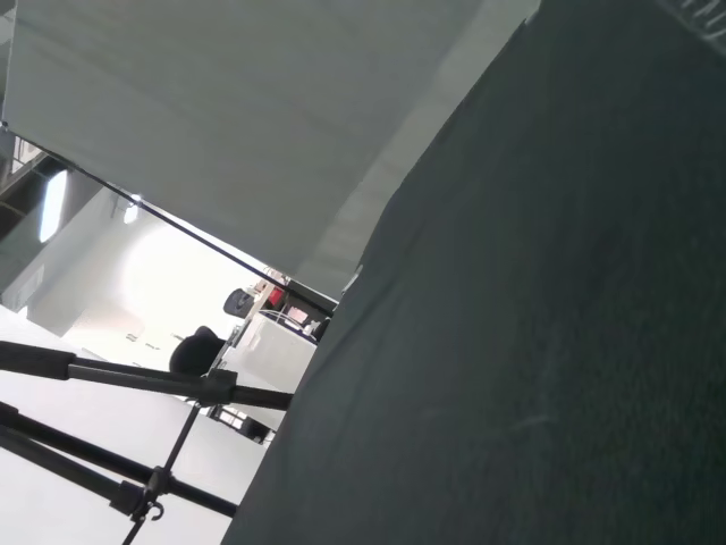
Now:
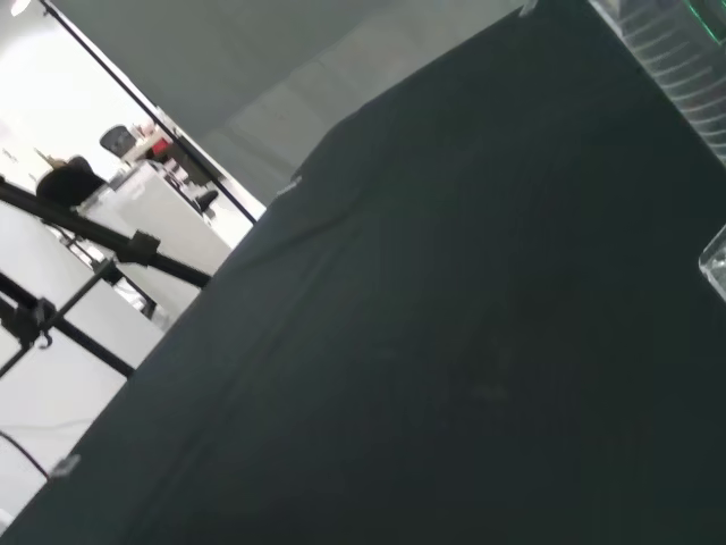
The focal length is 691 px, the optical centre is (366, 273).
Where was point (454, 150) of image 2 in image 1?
[482, 170]
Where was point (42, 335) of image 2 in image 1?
[152, 506]
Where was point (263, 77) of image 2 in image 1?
[334, 197]
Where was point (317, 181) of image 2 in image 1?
[373, 262]
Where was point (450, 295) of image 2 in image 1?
[491, 316]
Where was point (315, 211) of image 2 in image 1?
[372, 290]
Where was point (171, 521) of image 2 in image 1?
out of view
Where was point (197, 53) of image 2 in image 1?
[269, 196]
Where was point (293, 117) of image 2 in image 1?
[372, 224]
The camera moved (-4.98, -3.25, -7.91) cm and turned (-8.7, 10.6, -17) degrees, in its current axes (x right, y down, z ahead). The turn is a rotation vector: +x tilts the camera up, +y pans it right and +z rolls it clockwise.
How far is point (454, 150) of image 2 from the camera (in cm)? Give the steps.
In image 1: (482, 170)
Lens distortion: small
Corrected for the turn = (482, 170) rotated by (8.7, -10.6, 17) degrees = (397, 84)
Shift in y = 84 - 150 = -66 px
Pixels from centre = 84 - 273 = -189 px
Depth = (focal length × move down - pixels from centre × move ahead) / shift = (691 × (-3.25) - (-189) × (-7.91)) / (-66) = (-2245.75 - 1494.99) / (-66) = -3740.74 / (-66) = 56.7 cm
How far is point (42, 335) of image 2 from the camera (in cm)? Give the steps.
In image 1: (152, 506)
Lens distortion: small
Corrected for the turn = (152, 506) rotated by (8.7, -10.6, 17) degrees = (-35, 315)
Shift in x = -35 - 42 = -77 px
Pixels from centre = -35 - 366 = -401 px
Depth = (focal length × move right - pixels from centre × move ahead) / shift = (691 × (-4.98) - (-401) × (-7.91)) / (-77) = (-3441.18 - 3171.91) / (-77) = -6613.09 / (-77) = 85.9 cm
